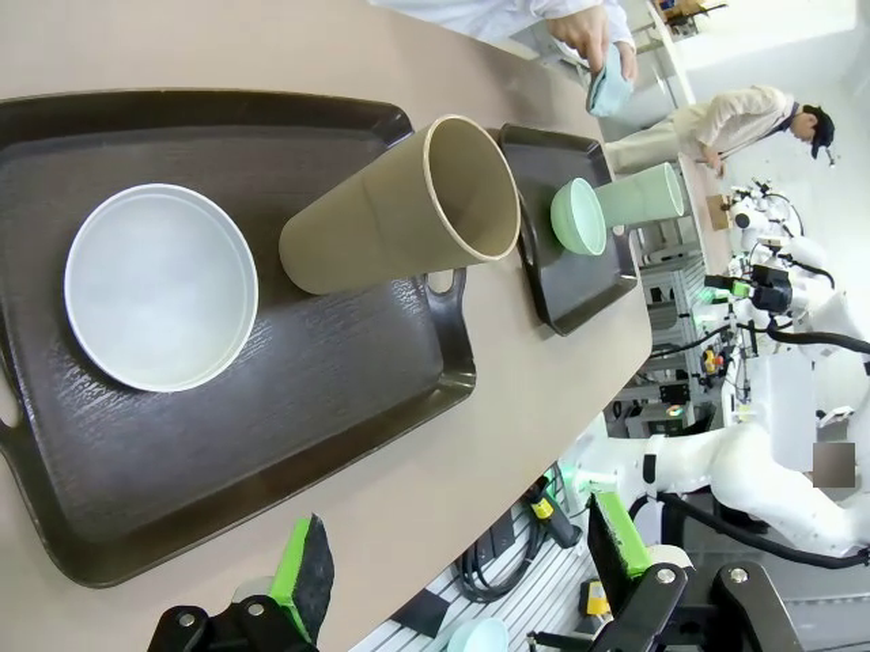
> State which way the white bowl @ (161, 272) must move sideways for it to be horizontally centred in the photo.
right
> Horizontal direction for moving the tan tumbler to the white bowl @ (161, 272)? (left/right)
left
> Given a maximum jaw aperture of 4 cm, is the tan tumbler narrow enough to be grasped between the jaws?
nope
